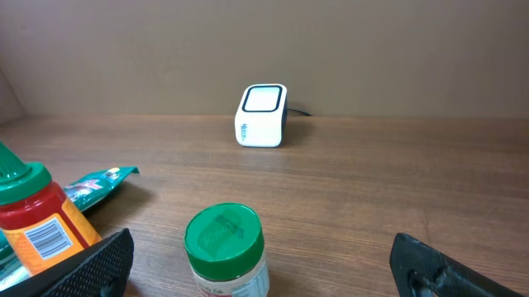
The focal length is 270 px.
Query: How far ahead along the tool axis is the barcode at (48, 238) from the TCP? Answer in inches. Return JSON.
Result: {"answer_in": 4.7}
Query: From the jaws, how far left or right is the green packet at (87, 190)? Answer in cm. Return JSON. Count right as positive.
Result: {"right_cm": -24.4}
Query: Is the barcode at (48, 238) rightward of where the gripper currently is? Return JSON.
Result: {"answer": false}
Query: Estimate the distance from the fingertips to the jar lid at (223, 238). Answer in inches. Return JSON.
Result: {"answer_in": 5.1}
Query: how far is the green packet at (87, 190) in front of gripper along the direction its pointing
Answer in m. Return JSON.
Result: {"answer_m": 0.237}
